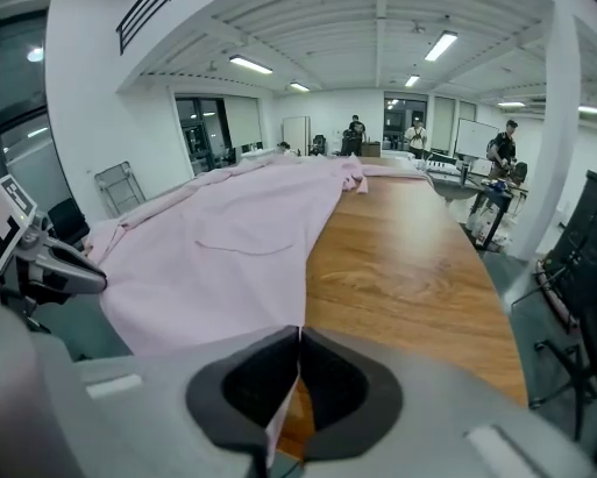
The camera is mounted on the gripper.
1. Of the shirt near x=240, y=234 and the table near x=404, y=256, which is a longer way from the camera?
the shirt
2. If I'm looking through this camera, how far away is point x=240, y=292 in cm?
approx. 16.4 centimeters
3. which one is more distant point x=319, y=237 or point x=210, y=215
point x=210, y=215
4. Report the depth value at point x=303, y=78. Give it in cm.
approx. 404.5 centimeters
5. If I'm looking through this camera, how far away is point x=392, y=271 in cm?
approx. 17.8 centimeters
